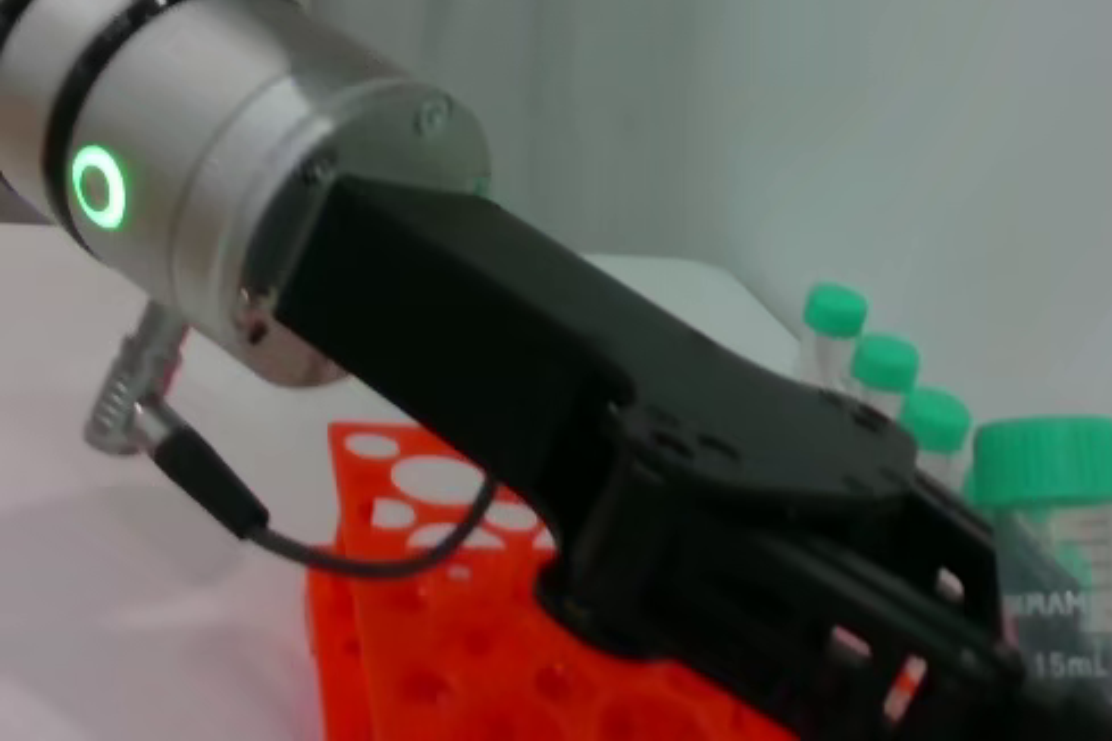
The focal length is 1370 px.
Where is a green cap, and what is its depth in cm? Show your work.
Location: (835, 310)
Edges: (805, 301), (866, 321)
Size in the image = √((866 − 805)² + (321 − 301)²) = 64 px
True size ≈ 2.2 cm
Depth = focal length × true size / size in the image = 1370 × 2.2 / 64 = 47.1 cm
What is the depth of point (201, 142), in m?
0.239
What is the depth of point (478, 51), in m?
1.105
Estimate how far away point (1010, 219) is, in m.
0.594
